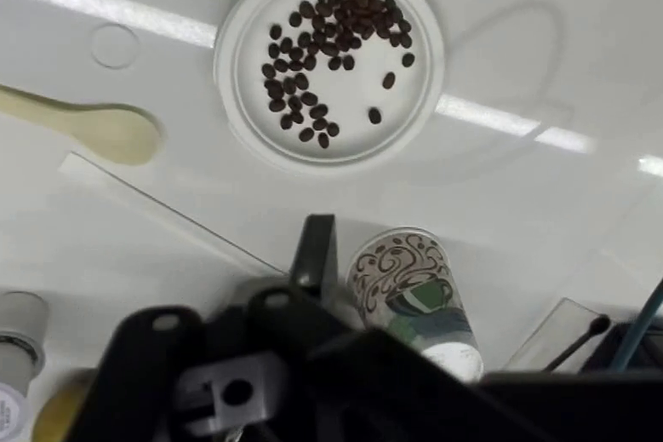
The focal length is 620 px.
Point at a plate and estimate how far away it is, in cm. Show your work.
Location: (351, 90)
Opposite edges: (222, 100), (440, 30)
Apparent span = √((440 - 222)² + (100 - 30)²) = 229 px
Actual span ≈ 14.7 cm
Depth = focal length × actual span / apparent span = 620 × 14.7 / 229 = 39.8 cm
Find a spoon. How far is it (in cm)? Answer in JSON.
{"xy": [113, 129], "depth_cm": 39.7}
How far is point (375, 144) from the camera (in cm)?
44.6
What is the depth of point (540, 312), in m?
0.58
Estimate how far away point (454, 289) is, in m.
0.46
